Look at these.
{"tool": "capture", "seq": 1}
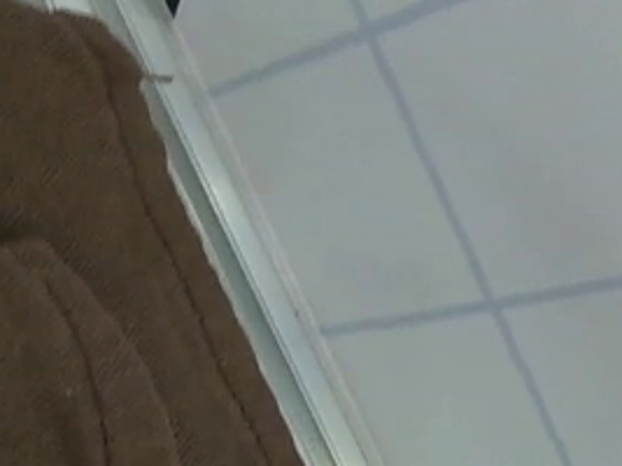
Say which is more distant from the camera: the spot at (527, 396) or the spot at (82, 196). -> The spot at (527, 396)
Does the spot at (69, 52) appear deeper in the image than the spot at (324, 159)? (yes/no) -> No
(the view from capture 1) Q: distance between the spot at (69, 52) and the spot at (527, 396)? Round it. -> 14 centimetres
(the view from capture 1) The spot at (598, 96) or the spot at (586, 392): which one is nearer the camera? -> The spot at (598, 96)
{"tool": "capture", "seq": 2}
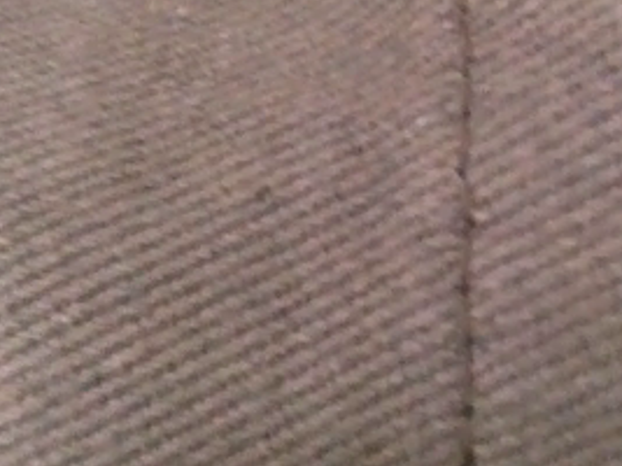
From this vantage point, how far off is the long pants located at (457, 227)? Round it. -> 7 centimetres
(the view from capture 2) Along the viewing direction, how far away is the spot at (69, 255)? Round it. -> 7 centimetres
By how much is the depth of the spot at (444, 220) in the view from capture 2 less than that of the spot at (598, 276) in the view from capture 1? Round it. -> 14 centimetres
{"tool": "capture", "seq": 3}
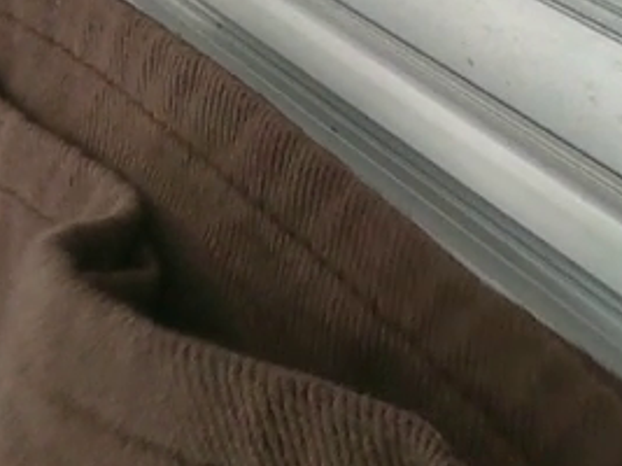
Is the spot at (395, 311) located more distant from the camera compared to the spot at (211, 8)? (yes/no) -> No
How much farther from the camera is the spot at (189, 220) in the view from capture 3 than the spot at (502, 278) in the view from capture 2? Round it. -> 8 centimetres
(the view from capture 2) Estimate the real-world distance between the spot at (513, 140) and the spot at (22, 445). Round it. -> 4 centimetres
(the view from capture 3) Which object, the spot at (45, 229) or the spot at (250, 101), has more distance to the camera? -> The spot at (45, 229)
